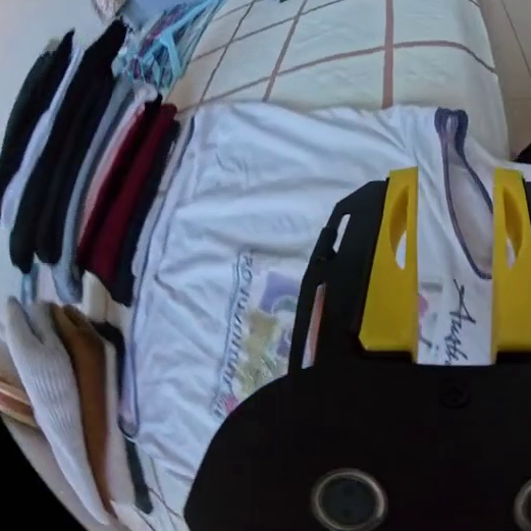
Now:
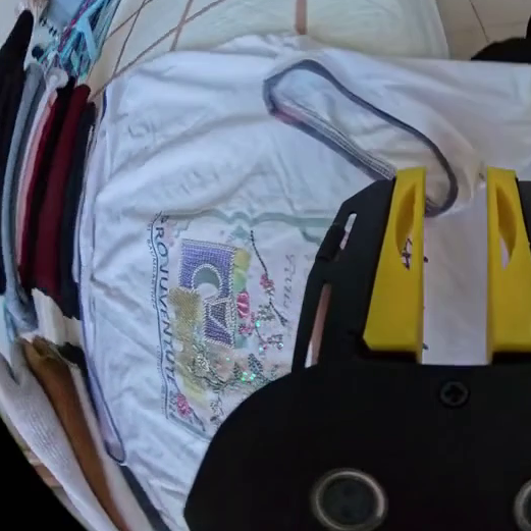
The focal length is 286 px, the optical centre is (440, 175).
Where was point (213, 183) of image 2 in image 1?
[304, 232]
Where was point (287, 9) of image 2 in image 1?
[376, 88]
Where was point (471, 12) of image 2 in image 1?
[529, 81]
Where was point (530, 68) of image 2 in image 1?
out of view
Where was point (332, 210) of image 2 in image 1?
hidden
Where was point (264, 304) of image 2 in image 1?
hidden
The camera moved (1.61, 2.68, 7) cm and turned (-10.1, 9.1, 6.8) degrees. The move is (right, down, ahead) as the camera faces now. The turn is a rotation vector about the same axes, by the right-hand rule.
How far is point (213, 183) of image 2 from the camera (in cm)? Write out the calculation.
Match in image 1: (304, 232)
Lens distortion: too large to triangulate
Estimated depth ≈ 22.7 cm
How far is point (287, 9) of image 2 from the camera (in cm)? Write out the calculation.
Match in image 1: (376, 88)
Lens distortion: too large to triangulate
Estimated depth ≈ 30.6 cm
